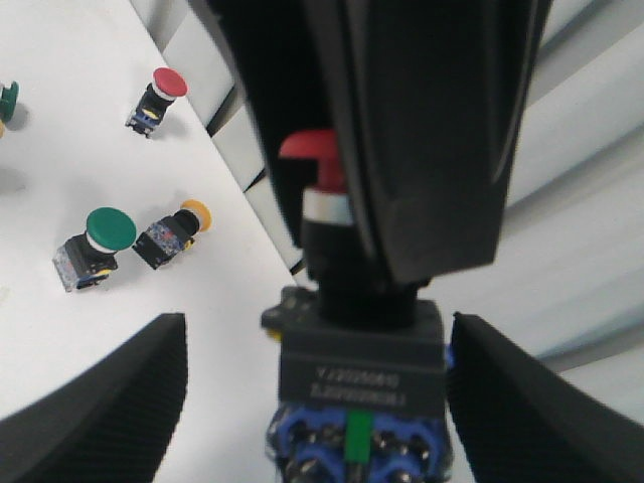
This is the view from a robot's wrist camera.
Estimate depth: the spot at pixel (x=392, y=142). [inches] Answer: The spot at pixel (x=392, y=142) sits about 2.9 inches away.
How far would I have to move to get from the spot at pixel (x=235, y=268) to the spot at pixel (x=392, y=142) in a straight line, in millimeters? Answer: About 505 millimeters apart.
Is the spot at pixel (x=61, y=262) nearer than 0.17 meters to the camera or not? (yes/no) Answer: No.
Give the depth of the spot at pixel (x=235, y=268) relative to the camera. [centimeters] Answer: 56.6 centimeters or so.
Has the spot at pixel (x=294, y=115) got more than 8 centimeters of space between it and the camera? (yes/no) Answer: Yes.
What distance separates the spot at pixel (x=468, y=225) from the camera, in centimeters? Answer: I'd estimate 8.2 centimeters.
